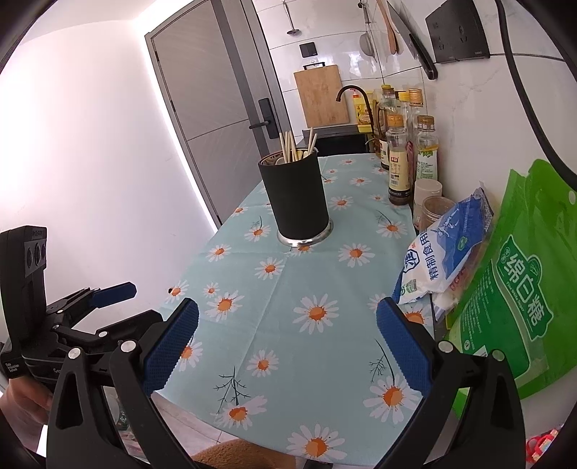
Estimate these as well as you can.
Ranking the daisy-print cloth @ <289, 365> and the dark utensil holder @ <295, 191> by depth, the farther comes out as the dark utensil holder.
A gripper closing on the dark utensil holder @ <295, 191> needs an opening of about 10.2 cm.
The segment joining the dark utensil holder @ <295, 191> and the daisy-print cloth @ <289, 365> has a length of 27.1 cm.
